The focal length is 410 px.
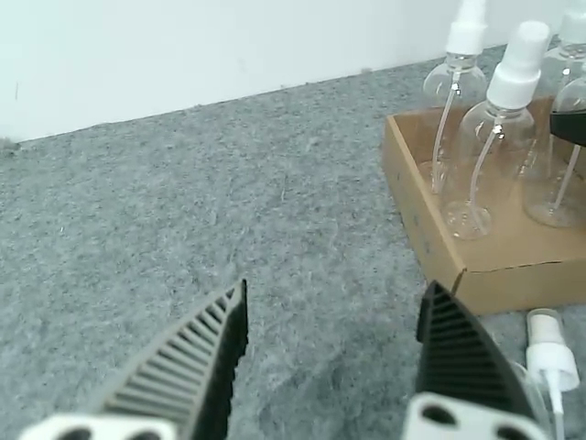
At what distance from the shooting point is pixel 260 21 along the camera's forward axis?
0.43 meters

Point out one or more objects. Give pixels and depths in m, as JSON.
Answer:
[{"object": "standing bottles", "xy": [499, 137], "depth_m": 0.251}]

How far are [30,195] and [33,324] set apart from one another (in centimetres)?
12.4

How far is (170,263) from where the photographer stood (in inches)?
10.82

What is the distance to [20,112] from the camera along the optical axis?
1.353ft

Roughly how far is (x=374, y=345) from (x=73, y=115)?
0.38 meters

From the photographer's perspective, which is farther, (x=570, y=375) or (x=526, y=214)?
(x=526, y=214)

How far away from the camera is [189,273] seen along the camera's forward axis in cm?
26.8

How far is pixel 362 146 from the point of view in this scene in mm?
334

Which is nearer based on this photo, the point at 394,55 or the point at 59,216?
the point at 59,216

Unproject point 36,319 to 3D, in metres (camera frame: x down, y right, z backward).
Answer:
(0.060, -0.159, -0.258)

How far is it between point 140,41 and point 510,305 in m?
0.40

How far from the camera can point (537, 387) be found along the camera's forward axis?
210mm

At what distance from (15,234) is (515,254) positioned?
1.158 feet

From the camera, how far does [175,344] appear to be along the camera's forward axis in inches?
3.76

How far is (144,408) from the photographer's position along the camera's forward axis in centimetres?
7.8

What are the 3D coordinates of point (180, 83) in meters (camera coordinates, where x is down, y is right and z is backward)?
(-0.148, -0.118, -0.441)
